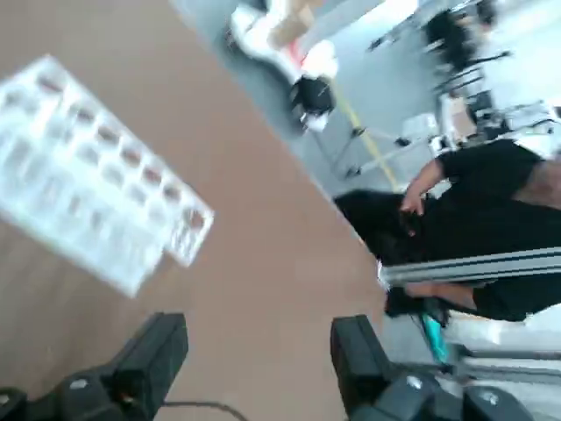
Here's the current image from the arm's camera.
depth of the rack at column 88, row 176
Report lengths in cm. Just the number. 30.5
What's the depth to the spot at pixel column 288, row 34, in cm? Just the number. 183.8
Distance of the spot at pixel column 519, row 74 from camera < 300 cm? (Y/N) N.
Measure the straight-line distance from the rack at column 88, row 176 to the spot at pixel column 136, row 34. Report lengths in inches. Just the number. 11.7
